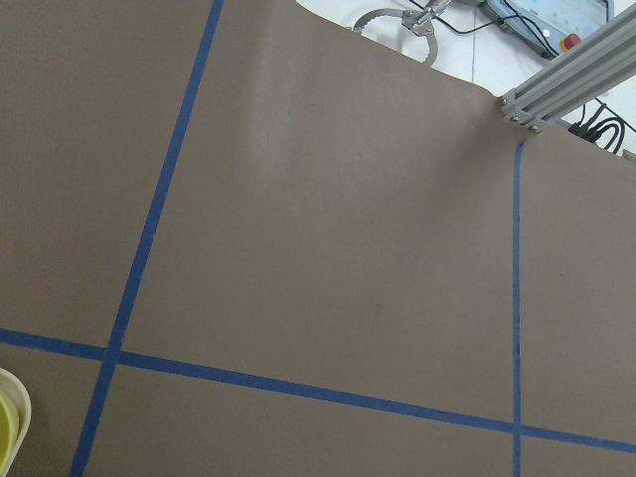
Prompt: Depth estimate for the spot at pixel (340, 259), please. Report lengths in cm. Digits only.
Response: 44.9

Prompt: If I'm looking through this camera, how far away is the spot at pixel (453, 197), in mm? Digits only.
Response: 527

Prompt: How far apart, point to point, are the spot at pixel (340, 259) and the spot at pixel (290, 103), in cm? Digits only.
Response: 16.8

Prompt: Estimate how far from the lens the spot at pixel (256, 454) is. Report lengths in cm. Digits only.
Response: 37.3

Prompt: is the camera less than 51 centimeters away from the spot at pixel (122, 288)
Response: Yes.

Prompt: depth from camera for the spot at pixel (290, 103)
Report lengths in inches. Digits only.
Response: 18.6

